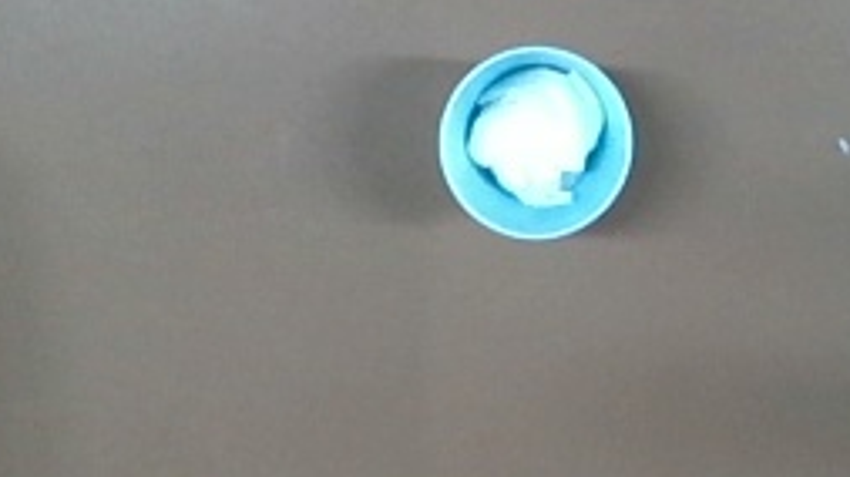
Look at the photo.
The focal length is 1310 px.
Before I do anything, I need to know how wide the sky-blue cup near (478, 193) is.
Approximately 8.1 cm
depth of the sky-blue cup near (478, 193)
Approximately 56.0 cm
